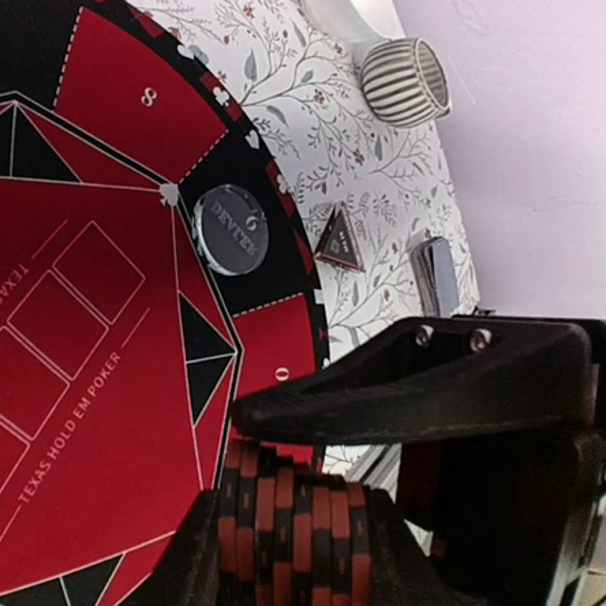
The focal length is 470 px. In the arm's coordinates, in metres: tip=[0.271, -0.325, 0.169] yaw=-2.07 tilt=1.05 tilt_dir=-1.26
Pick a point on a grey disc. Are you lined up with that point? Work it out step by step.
Grey disc: pixel (232, 232)
Going straight down, the gripper lands at: (292, 509)
Gap right in the picture ≈ 0.116 m, ignoring height (the point only appears left of the landing spot because of the viewpoint)
Gap up in the picture ≈ 0.124 m
Picture right, in the arm's axes = (cos(yaw), sin(yaw)) = (cos(-2.07), sin(-2.07)) = (-0.479, -0.878)
Picture up, in the arm's axes = (-sin(yaw), cos(yaw)) = (0.878, -0.479)
Move = gap right × picture right + gap up × picture up = 0.116 × (-0.479, -0.878) + 0.124 × (0.878, -0.479) = (0.053, -0.161) m
New position = tip + move = (0.271, -0.325) + (0.053, -0.161) = (0.324, -0.486) m
Length of the move = √(0.053² + (-0.161)²) = 0.169 m
Lined up (within 0.02 m)? 0.169 ≥ 0.02, so no
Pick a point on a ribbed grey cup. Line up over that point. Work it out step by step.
Ribbed grey cup: pixel (406, 89)
Going straight down, the gripper lands at: (292, 509)
Gap right in the picture ≈ 0.296 m
Gap up in the picture ≈ 0.316 m
Picture right, in the arm's axes = (cos(yaw), sin(yaw)) = (cos(-2.07), sin(-2.07)) = (-0.479, -0.878)
Picture up, in the arm's axes = (-sin(yaw), cos(yaw)) = (0.878, -0.479)
Move = gap right × picture right + gap up × picture up = 0.296 × (-0.479, -0.878) + 0.316 × (0.878, -0.479) = (0.136, -0.411) m
New position = tip + move = (0.271, -0.325) + (0.136, -0.411) = (0.407, -0.736) m
Length of the move = √(0.136² + (-0.411)²) = 0.433 m
Lined up before moving (within 0.02 m)? 0.433 ≥ 0.02, so no
